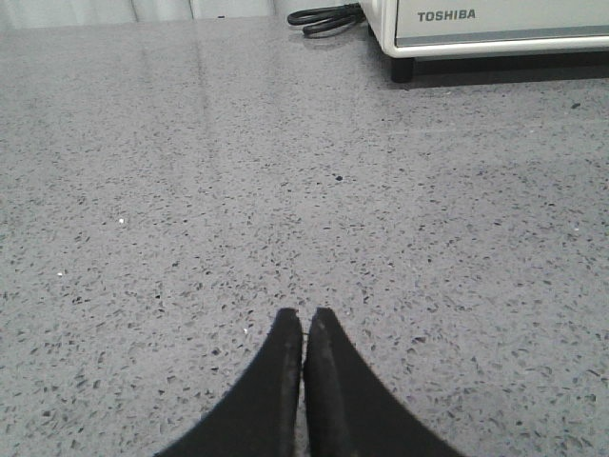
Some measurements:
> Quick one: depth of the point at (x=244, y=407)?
7.1 cm.
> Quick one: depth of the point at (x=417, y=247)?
21.4 cm.
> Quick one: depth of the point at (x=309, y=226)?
23.1 cm.
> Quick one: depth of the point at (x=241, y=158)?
29.4 cm.
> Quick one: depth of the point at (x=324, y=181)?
26.6 cm.
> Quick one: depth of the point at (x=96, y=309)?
19.3 cm.
